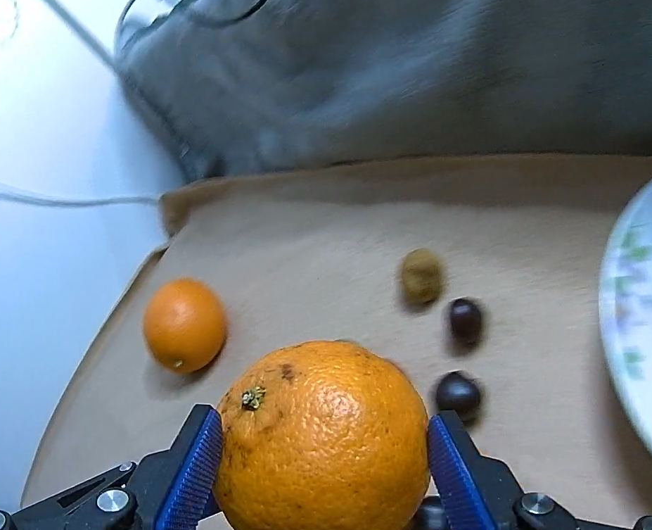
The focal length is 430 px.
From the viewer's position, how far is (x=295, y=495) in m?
0.100

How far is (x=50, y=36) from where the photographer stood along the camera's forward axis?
0.351 m

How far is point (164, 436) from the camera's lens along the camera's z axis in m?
0.302

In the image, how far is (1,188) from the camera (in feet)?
1.127

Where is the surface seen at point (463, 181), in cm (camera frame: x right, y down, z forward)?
(9.1, -5.7, 27.7)

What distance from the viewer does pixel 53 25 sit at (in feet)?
1.149

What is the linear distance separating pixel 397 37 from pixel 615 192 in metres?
0.150

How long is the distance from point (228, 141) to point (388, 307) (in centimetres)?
26.2

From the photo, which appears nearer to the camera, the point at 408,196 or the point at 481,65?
the point at 481,65

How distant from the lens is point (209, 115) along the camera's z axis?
1.322 ft

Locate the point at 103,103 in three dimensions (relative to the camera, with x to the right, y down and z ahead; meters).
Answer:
(-0.244, -0.185, 0.412)

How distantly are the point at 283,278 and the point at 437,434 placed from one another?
23.8 cm

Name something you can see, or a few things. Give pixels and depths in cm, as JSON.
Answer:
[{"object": "large rough-skinned orange", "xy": [323, 447], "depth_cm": 10.4}, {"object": "tan felt cloth", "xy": [316, 229], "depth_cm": 34.2}]

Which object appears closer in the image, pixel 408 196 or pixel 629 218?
pixel 629 218

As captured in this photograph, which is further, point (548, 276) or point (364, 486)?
point (548, 276)

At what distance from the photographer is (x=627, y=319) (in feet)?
0.496

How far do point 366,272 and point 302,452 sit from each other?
0.627 feet

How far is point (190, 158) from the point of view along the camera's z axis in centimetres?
46.2
